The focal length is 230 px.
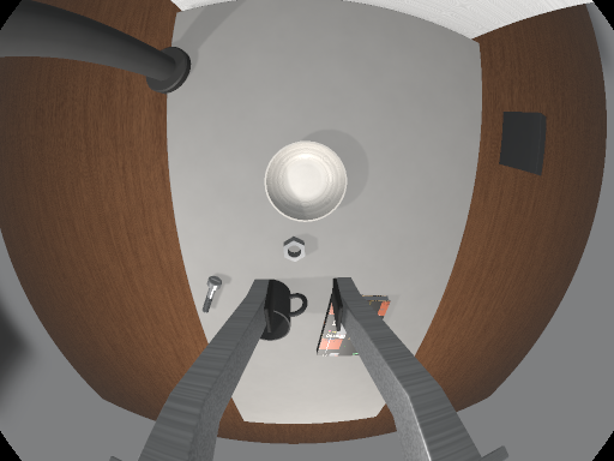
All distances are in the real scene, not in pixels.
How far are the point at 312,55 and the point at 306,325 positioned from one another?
56.4 centimetres

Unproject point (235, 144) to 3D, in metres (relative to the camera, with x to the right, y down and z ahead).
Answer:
(-0.122, -0.146, 0.357)

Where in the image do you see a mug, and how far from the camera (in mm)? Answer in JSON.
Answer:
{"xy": [284, 310], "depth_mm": 395}

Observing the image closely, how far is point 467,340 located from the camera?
1.860 metres

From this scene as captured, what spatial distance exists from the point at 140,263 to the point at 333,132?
1617 millimetres

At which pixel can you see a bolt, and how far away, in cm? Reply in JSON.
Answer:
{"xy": [212, 286], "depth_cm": 42.8}

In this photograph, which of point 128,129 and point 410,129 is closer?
point 410,129

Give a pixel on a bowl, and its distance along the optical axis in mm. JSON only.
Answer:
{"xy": [305, 181], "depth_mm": 385}

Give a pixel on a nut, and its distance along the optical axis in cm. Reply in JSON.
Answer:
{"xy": [290, 253], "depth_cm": 42.9}

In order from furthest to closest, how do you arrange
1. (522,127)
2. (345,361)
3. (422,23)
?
(522,127)
(345,361)
(422,23)

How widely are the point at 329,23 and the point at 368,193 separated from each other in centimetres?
32.4

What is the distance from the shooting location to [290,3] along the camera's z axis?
25.8cm

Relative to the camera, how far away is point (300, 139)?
361mm

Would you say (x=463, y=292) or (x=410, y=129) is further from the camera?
(x=463, y=292)

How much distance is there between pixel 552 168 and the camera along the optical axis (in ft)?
3.800

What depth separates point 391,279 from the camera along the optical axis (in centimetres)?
47.7

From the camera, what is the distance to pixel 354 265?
45.8 centimetres

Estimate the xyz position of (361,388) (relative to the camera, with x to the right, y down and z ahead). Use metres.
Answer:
(0.195, 0.563, 0.664)

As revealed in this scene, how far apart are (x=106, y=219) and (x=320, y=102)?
5.528ft

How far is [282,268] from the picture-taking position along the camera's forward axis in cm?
45.2

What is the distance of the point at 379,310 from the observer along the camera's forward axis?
19.13 inches
